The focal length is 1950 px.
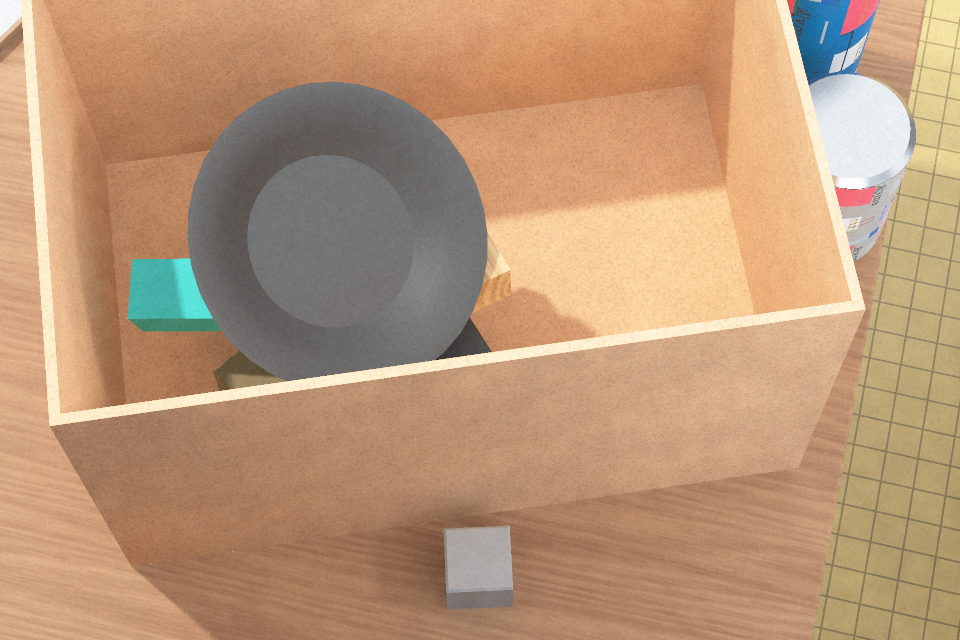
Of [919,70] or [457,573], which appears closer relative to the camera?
[457,573]

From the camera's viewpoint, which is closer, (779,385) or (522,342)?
(779,385)

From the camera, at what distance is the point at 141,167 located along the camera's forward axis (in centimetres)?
118.9

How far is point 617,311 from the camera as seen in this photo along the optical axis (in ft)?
3.767

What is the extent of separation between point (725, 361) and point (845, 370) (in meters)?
0.214

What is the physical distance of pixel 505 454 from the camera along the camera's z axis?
1.016 metres

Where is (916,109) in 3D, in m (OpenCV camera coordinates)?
(0.454, -0.219, 2.030)

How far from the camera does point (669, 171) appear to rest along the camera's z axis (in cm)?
118.6

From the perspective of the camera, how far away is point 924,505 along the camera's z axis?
185.5 centimetres

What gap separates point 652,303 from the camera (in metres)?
1.150

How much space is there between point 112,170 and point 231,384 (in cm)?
19.4

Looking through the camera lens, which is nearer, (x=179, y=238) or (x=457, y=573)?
(x=457, y=573)

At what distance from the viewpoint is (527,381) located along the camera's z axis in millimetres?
928

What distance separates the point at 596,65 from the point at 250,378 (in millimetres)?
287

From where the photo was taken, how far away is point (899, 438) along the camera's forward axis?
1.883m

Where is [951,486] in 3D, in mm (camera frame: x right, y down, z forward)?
(450, 159, 1863)

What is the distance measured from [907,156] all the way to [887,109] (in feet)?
0.098
